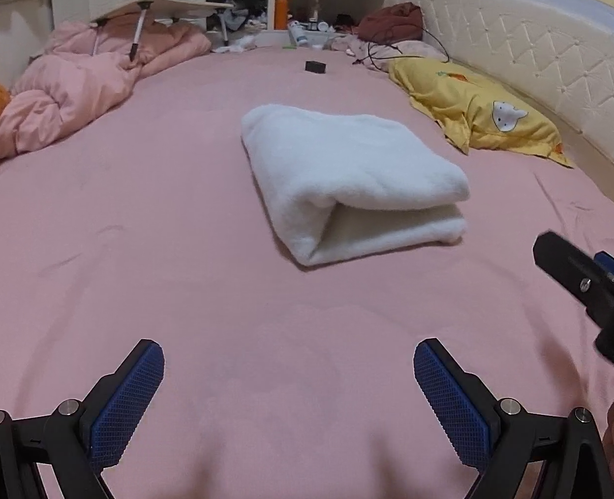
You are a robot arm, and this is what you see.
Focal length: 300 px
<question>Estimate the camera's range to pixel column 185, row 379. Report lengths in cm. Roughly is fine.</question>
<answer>19 centimetres.</answer>
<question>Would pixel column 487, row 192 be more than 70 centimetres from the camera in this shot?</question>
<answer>No.</answer>
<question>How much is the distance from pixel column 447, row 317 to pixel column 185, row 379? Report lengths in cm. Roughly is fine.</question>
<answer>23 centimetres.</answer>
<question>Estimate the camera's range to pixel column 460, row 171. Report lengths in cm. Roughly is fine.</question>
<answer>30 centimetres.</answer>
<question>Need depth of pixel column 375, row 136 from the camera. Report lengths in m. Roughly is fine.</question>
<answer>0.38 metres.</answer>
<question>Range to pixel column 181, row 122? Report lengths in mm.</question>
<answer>524 millimetres.</answer>
